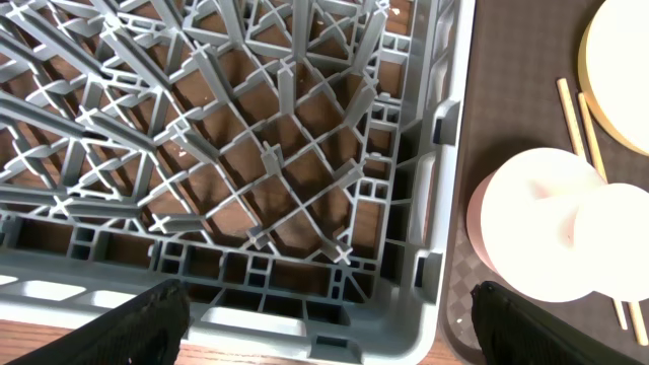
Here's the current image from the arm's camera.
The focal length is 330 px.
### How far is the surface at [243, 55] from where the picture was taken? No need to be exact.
Around 29 centimetres.

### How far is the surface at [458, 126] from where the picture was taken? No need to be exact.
Around 20 centimetres.

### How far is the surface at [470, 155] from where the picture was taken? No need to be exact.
Around 30 centimetres.

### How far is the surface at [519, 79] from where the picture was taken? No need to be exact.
Around 32 centimetres.

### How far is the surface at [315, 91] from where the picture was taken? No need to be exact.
Around 28 centimetres.

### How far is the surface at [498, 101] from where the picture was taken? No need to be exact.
Around 31 centimetres.

